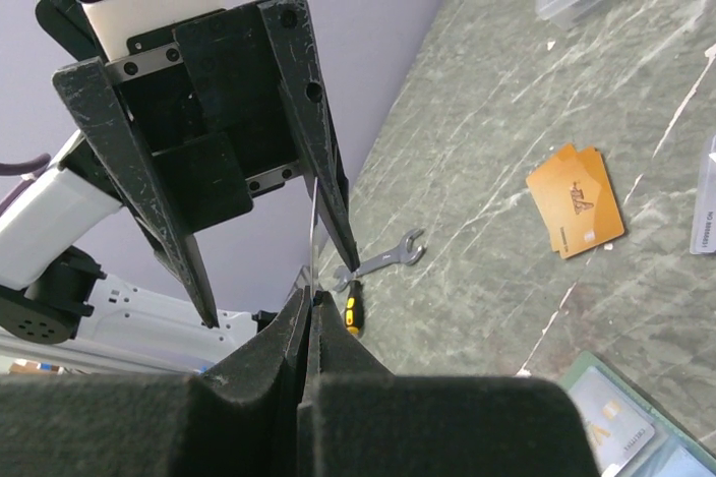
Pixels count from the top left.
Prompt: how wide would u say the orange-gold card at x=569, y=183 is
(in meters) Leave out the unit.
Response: 0.062

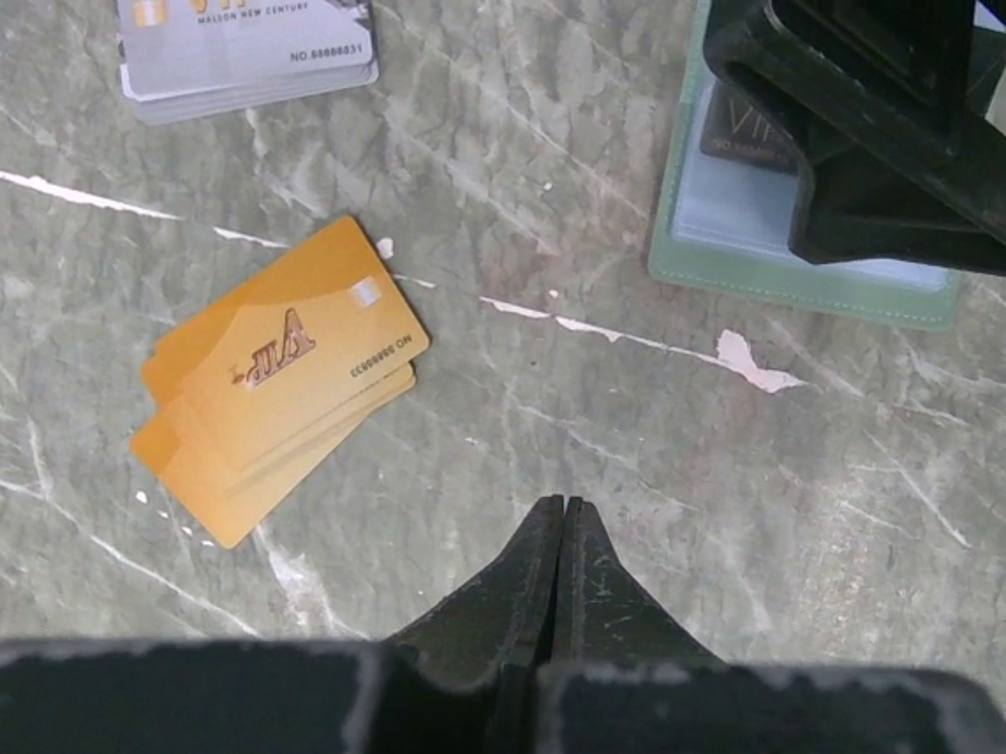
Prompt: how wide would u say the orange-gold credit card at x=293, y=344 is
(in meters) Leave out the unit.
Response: 0.056

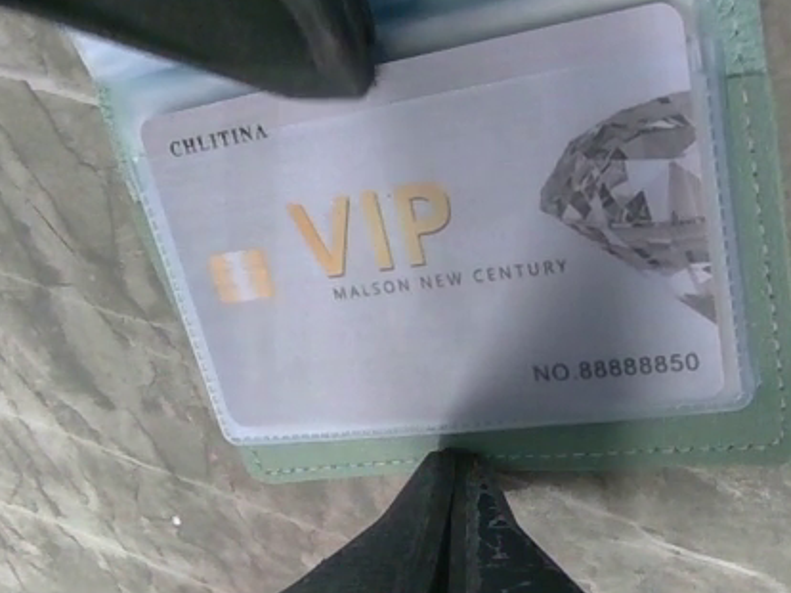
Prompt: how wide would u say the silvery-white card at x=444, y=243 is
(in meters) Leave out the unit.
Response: 0.058

